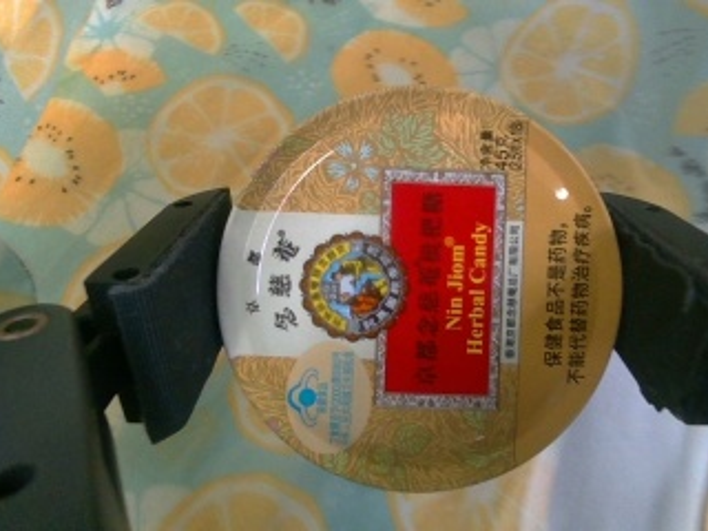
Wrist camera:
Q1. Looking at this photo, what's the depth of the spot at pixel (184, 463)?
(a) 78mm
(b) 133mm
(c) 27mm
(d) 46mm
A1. (b) 133mm

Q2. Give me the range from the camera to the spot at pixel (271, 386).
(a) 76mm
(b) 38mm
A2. (a) 76mm

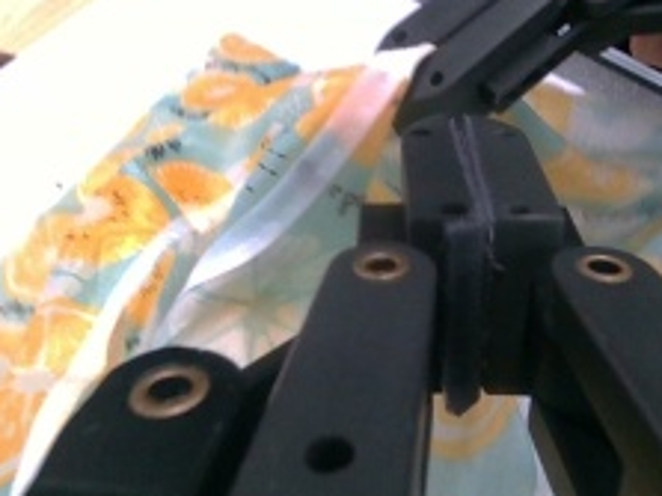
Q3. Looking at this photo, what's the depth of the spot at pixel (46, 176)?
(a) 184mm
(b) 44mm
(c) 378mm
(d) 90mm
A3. (c) 378mm

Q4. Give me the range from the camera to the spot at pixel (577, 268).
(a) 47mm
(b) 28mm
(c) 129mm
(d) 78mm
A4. (d) 78mm

